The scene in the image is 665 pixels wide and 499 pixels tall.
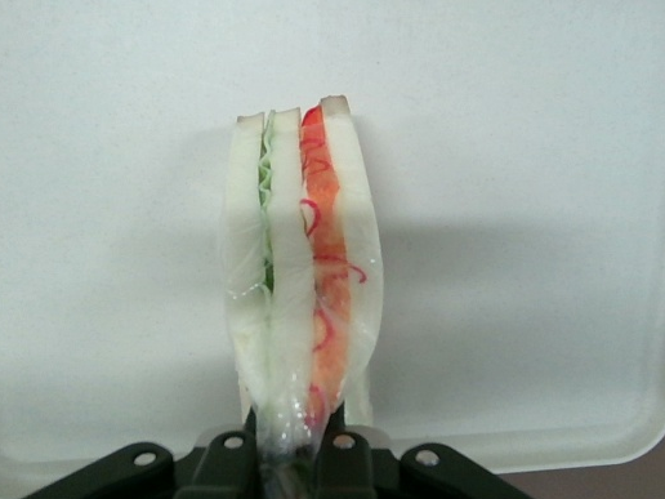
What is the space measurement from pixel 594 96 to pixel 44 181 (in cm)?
26.6

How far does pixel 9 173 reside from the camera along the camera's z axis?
22.9 centimetres

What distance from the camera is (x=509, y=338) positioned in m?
0.268

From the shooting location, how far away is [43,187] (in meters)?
0.232

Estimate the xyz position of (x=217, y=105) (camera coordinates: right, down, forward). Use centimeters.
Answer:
(-5.3, -6.6, 23.0)

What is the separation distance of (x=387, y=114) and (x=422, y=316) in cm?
10.4

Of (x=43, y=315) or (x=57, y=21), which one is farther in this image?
(x=43, y=315)

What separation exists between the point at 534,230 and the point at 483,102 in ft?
0.230

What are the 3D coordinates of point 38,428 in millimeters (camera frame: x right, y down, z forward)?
(-150, 91, 258)

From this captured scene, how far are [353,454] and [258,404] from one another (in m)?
0.036

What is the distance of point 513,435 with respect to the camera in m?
0.281

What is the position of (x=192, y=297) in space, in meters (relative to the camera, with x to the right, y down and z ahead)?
(-0.069, 0.024, 0.249)

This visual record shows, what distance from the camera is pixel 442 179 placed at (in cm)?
24.6

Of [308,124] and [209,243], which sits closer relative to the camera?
[308,124]

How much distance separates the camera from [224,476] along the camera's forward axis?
10.5 centimetres

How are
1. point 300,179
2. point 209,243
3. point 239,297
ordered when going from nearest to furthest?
point 239,297 → point 300,179 → point 209,243

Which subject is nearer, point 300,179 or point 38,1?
point 300,179

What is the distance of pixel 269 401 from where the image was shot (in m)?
0.138

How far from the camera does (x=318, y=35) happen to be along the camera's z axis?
0.226 meters

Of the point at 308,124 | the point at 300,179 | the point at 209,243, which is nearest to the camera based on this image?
the point at 300,179

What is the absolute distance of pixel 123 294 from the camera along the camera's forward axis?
0.808 ft

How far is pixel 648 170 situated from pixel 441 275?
12.0 cm

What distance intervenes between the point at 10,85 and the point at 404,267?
19.9 cm
